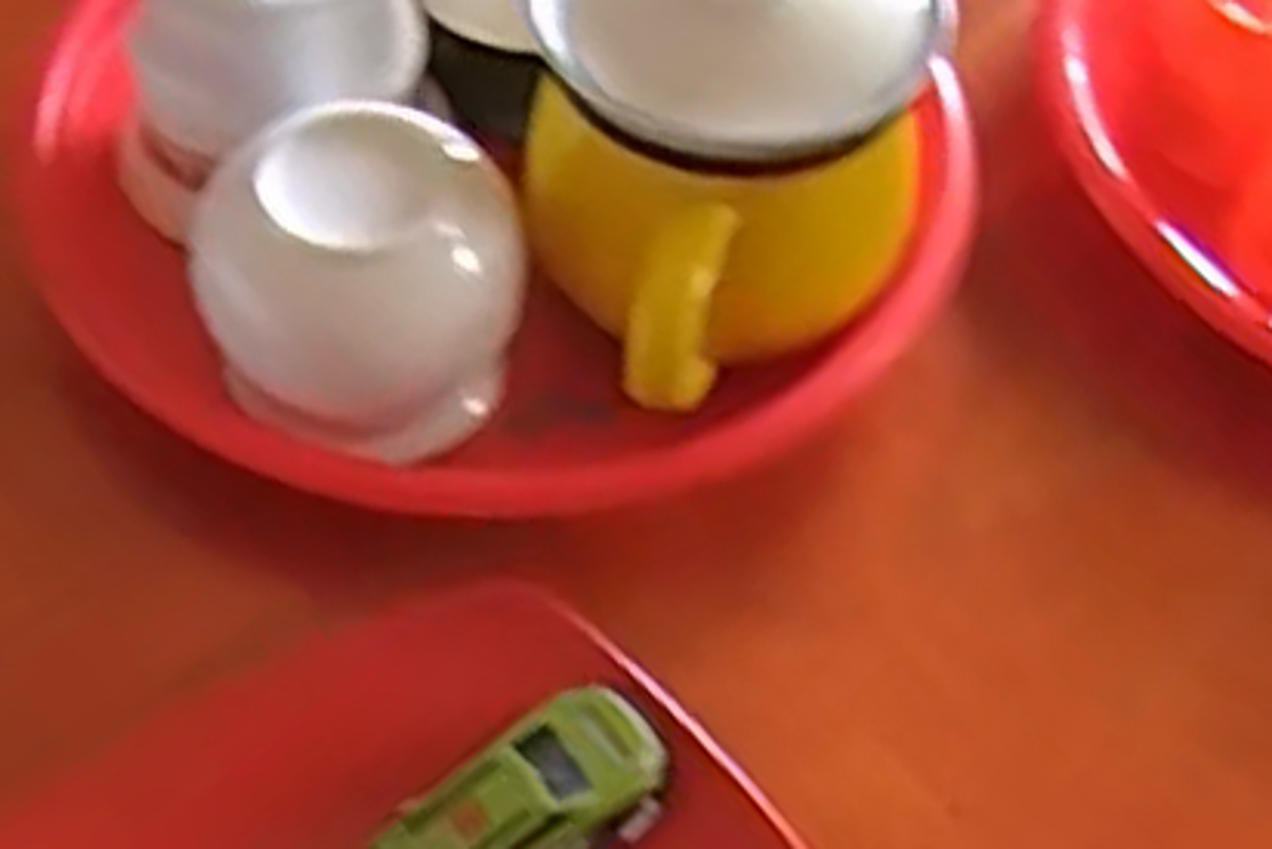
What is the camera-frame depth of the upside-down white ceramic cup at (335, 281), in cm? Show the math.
Edges: (365, 100), (367, 460)
True size across the line of sight ≈ 8.3 cm
Size in pixels = √((367 - 365)² + (460 - 100)²) = 360 px
Focal length ≈ 1960 px
Distance from the camera = focal length × true size / size in pixels = 1960 × 8.3 / 360 = 45.2 cm
